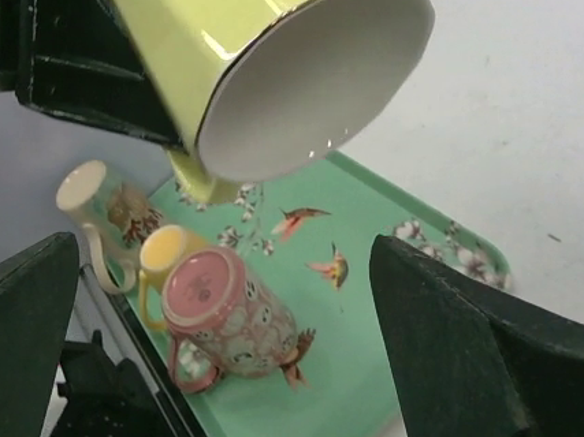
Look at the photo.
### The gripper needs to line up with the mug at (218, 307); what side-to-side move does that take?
left by 1.1 centimeters

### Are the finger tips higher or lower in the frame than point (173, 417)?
higher

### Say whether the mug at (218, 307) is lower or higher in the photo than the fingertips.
lower

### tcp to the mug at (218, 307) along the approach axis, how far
~12.7 centimeters

